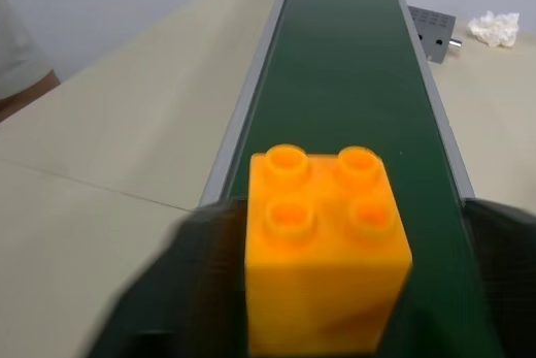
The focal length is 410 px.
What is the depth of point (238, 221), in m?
0.09
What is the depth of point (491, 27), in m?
0.46
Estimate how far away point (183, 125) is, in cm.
29.2
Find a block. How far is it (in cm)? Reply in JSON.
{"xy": [326, 249], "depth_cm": 7.8}
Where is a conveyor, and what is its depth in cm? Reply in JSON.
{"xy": [343, 73], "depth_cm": 19.0}
